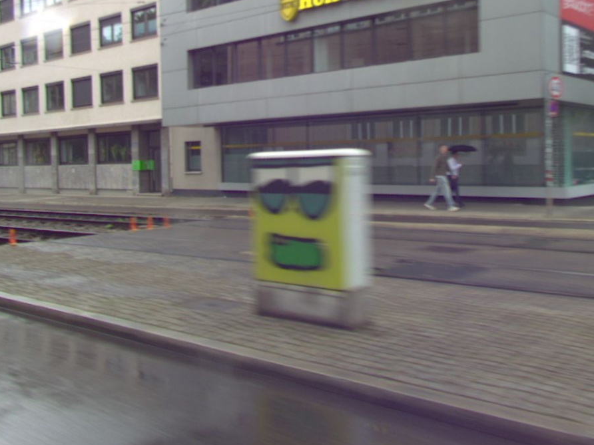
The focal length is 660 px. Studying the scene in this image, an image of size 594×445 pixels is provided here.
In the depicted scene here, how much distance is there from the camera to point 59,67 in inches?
1516

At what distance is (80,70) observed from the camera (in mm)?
36963

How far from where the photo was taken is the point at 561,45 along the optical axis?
17425mm

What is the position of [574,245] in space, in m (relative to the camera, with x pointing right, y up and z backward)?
(4.14, -0.32, -9.97)

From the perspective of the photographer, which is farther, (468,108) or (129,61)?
(129,61)

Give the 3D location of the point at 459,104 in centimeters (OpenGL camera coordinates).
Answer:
(494, 348, -1999)

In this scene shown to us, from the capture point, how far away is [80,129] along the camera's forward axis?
122 feet

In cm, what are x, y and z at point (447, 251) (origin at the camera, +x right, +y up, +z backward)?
(209, -39, -929)

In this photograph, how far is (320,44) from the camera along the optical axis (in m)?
22.4

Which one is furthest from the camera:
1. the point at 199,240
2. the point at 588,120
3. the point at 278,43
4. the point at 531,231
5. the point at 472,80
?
the point at 278,43

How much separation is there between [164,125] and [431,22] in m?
14.7

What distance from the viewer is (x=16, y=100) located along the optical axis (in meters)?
42.2

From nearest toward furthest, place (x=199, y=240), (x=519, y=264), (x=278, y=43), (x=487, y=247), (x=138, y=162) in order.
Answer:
(x=519, y=264) < (x=487, y=247) < (x=199, y=240) < (x=278, y=43) < (x=138, y=162)

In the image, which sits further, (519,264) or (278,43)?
(278,43)

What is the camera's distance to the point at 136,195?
32614mm

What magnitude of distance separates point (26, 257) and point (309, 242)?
4126 millimetres

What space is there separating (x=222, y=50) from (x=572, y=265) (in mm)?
22028

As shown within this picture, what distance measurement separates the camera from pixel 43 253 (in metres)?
9.68

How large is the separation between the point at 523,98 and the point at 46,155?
1198 inches

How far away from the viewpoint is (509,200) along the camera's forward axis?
20529mm

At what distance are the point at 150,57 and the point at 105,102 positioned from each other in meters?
4.42

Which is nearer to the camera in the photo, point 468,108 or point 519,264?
point 519,264

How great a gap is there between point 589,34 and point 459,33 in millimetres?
5014
